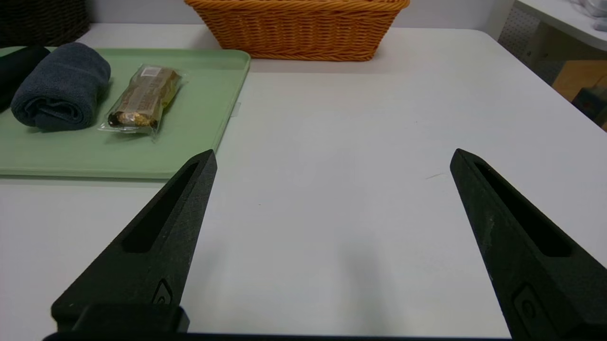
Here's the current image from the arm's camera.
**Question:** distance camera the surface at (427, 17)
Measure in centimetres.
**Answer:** 56

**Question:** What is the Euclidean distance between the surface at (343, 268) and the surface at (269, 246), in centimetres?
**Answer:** 5

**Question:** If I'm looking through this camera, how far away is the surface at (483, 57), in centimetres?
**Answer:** 47

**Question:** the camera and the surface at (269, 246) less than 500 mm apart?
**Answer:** Yes.

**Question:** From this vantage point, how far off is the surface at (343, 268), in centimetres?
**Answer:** 20

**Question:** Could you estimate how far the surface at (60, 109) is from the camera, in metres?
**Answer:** 0.30

